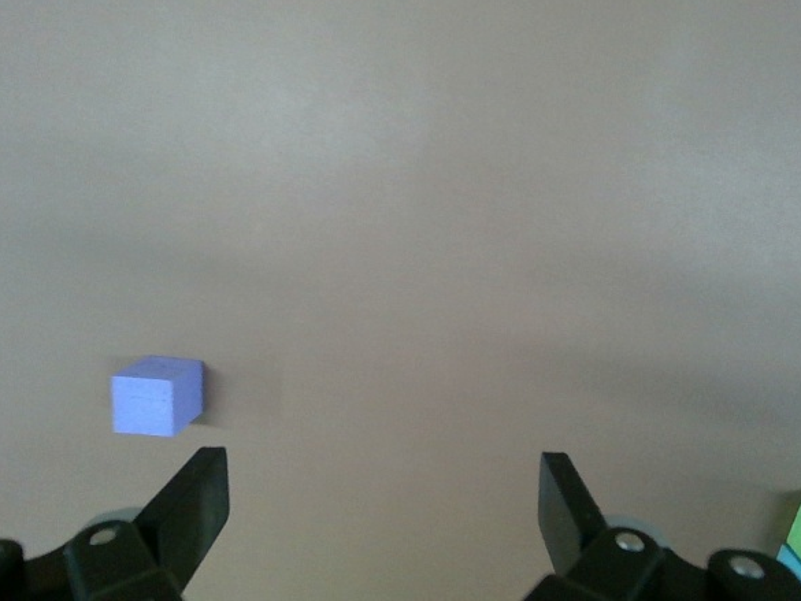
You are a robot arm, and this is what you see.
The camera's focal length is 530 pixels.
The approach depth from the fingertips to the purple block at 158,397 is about 33.3 cm.
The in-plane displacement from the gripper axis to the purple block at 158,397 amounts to 23.8 cm left and 8.1 cm down.
